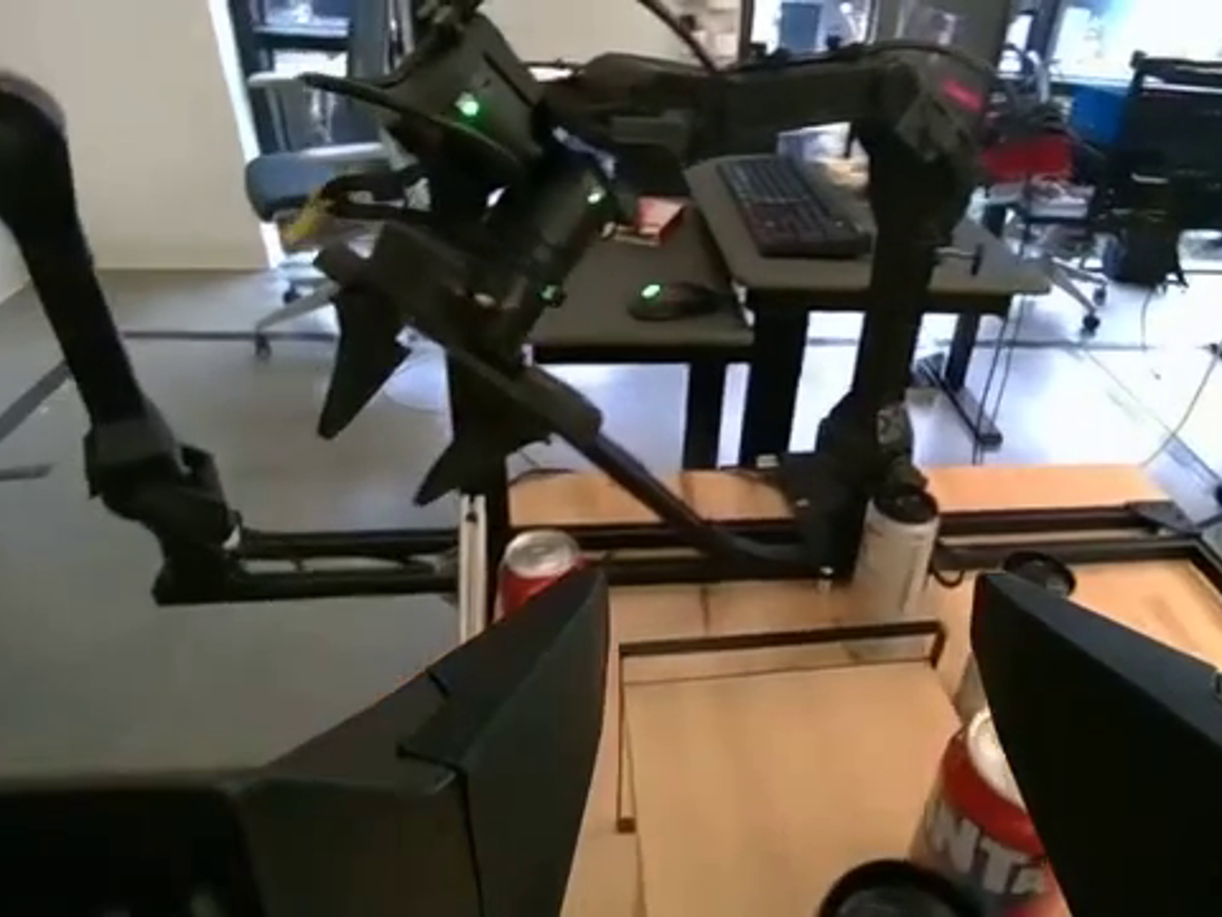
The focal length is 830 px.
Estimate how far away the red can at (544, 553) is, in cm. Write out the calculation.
Physical size ≈ 6.3 cm
Edges: (500, 584), (569, 536)
Size in pixels = sqrt((569 - 500)^2 + (584 - 536)^2) = 84 px
Distance from the camera = focal length * physical size / size in pixels = 830 * 6.3 / 84 = 62.2 cm
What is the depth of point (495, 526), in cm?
71.7
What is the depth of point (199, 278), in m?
3.269
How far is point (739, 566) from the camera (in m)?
0.796
